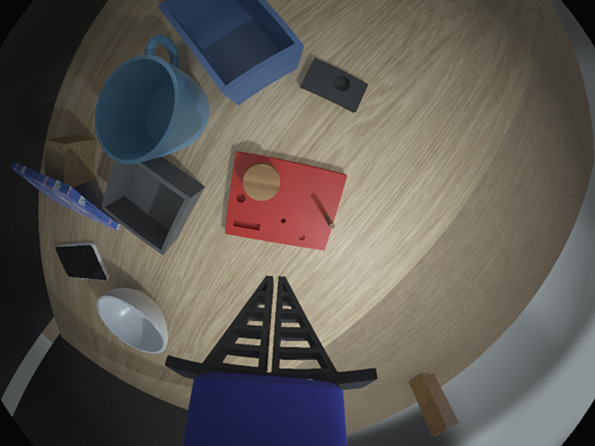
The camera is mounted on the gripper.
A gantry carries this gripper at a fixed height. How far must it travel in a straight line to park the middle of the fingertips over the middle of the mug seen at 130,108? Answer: 16.7 cm
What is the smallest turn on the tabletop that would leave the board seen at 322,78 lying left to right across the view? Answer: 23°
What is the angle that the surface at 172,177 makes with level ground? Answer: 90°
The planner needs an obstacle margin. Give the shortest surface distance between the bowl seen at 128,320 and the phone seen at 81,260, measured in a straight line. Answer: 2.7 cm
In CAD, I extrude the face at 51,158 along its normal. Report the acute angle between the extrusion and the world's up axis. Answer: 0°
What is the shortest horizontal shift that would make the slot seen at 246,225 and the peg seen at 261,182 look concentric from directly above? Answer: 5.8 cm
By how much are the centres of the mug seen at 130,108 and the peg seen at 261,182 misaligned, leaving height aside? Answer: 13.0 cm
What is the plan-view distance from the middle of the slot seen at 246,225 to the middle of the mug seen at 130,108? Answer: 15.8 cm
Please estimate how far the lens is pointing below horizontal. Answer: 66°
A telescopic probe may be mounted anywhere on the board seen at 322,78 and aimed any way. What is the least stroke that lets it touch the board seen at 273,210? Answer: 7.3 cm
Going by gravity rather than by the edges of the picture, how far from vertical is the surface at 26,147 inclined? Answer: 0°
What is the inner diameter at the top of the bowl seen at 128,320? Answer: 13.3 cm
